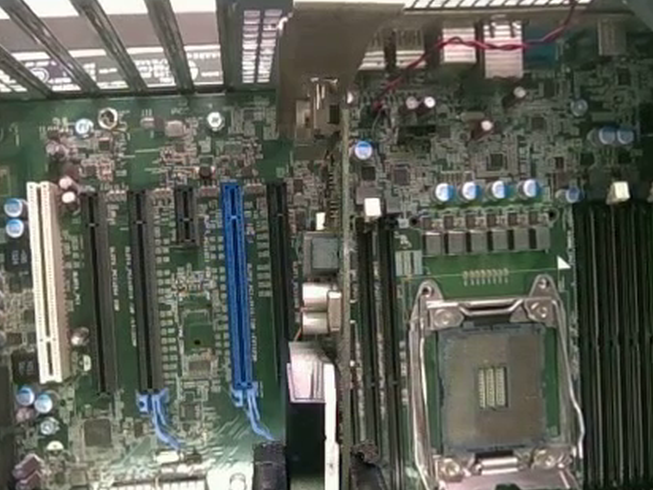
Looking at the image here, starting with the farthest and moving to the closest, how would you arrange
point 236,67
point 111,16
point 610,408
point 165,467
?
point 610,408, point 165,467, point 236,67, point 111,16

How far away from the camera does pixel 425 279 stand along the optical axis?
29.3 cm

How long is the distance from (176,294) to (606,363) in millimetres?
204

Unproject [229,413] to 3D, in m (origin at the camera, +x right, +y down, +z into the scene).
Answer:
(-0.044, 0.076, 0.279)

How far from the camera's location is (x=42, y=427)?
267mm

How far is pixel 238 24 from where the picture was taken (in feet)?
0.665

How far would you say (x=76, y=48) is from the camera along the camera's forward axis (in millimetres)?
216

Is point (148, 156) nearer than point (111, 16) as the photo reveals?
No

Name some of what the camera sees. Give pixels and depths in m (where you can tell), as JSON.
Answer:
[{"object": "processor socket", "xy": [495, 381], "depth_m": 0.296}, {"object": "gpu", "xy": [328, 419]}]

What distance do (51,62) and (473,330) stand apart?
21.3cm

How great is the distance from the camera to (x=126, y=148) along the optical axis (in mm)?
277

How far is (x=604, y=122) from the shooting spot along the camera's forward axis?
1.007ft

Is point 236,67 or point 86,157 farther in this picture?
point 86,157

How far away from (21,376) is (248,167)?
5.41 inches

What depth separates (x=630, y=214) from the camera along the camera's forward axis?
300mm

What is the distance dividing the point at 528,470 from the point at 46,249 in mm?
240

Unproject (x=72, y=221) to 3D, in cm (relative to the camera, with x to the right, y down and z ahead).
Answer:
(-11.3, -1.1, 27.1)

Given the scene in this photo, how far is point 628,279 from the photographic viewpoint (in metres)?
0.305
